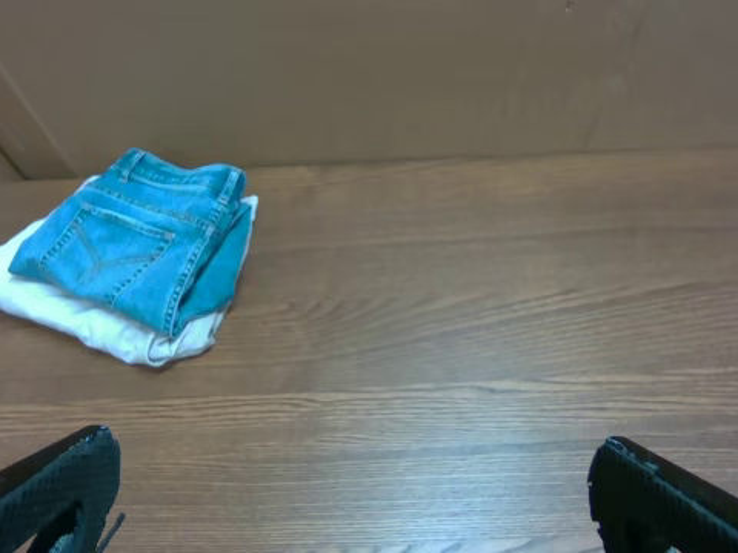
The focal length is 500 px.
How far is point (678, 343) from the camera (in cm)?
59.5
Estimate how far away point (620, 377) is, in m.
0.573
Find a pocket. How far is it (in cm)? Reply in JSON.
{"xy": [108, 246], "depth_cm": 60.6}
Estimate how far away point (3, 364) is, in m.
0.598
